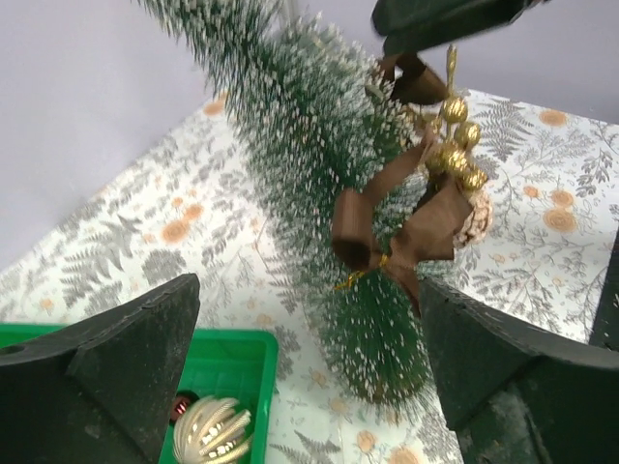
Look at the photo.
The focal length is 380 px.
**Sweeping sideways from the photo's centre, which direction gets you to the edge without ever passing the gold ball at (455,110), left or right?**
left

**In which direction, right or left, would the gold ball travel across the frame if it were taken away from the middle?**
right

